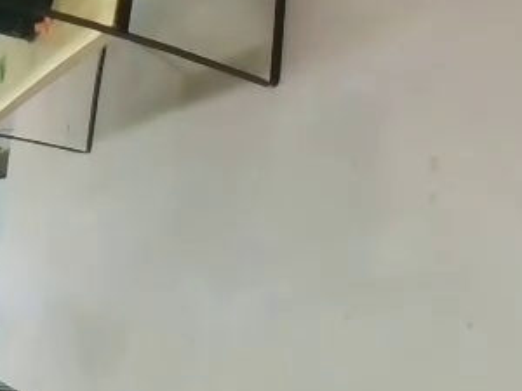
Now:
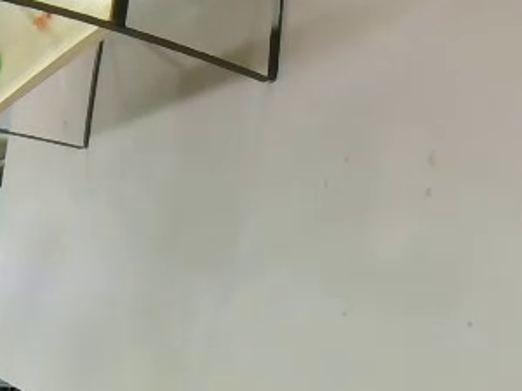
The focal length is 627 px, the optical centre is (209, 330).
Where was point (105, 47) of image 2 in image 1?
[107, 53]
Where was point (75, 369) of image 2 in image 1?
[79, 373]
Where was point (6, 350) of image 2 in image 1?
[9, 354]
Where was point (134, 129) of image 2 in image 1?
[137, 134]
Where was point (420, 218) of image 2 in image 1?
[422, 223]
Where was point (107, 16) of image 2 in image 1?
[110, 21]
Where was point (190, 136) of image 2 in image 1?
[193, 141]
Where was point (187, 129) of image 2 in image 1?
[190, 134]
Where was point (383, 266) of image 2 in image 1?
[386, 271]
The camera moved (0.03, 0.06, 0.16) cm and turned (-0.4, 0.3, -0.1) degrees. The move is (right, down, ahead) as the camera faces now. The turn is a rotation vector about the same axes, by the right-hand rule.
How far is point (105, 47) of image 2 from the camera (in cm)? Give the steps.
Same point in image 1: (107, 53)
Lens distortion: too large to triangulate
Depth ≈ 82.0 cm
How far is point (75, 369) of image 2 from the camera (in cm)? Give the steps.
Same point in image 1: (79, 373)
Lens distortion: small
With the camera's turn undone = (79, 373) rotated by (0.4, -0.3, 0.1) degrees = (76, 368)
Parallax in x = 76 − 75 = 1 px, too small to triangulate
Depth ≈ 82.5 cm
